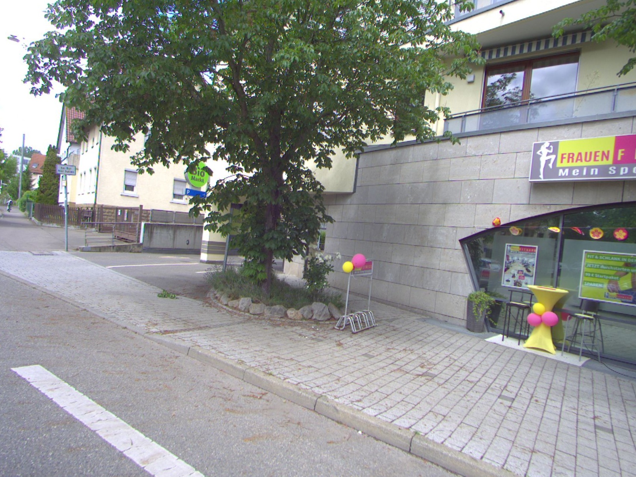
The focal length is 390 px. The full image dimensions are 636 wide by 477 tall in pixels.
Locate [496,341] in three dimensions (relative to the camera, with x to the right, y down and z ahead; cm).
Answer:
(349, 195, 770)

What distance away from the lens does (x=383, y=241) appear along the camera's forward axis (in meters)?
10.8

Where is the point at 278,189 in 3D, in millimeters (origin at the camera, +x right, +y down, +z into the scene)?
(-816, -955, 8035)

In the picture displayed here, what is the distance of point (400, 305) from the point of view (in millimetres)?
10162

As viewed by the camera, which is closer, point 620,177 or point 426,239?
point 620,177

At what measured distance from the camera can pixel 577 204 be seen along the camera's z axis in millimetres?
7459

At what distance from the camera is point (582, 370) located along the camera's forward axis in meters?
6.32

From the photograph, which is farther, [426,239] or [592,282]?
[426,239]

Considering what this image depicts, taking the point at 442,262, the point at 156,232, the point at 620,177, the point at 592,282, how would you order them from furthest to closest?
the point at 156,232
the point at 442,262
the point at 592,282
the point at 620,177

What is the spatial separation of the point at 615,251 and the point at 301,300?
19.4ft

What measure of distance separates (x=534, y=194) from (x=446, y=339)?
3.36m

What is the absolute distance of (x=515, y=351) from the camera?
23.0 feet

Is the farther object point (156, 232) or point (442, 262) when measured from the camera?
point (156, 232)

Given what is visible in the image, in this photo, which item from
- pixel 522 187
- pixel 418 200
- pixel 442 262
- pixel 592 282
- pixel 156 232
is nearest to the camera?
pixel 592 282

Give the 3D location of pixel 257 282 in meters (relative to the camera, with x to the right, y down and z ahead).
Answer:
(-1.30, 0.90, 8.40)

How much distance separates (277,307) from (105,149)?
22919mm

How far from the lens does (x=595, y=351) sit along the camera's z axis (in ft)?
23.8

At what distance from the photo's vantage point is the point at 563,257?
301 inches

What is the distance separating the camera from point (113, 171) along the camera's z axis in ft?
83.7

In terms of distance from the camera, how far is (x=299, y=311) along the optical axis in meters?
7.69

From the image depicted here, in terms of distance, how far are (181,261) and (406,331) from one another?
36.5 feet

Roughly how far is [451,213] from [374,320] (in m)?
3.28

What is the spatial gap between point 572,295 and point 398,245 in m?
4.06
